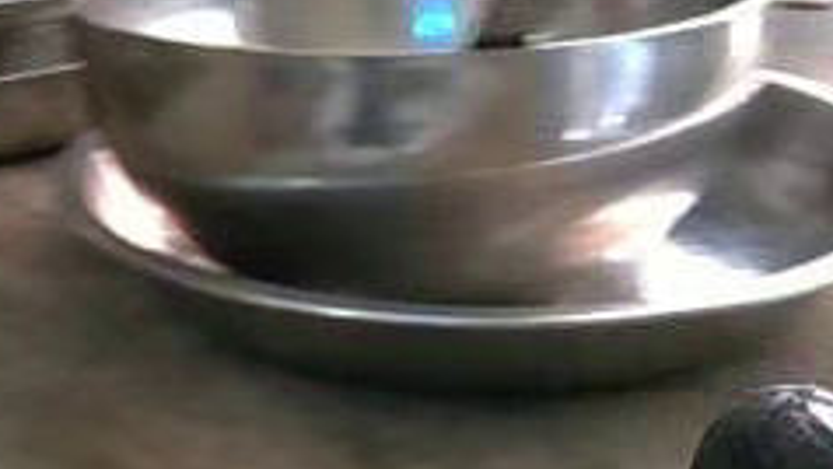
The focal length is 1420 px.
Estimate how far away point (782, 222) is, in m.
0.32
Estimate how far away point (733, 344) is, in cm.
25.8
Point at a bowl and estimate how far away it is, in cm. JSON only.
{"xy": [428, 92], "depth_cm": 24.7}
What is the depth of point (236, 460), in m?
0.25
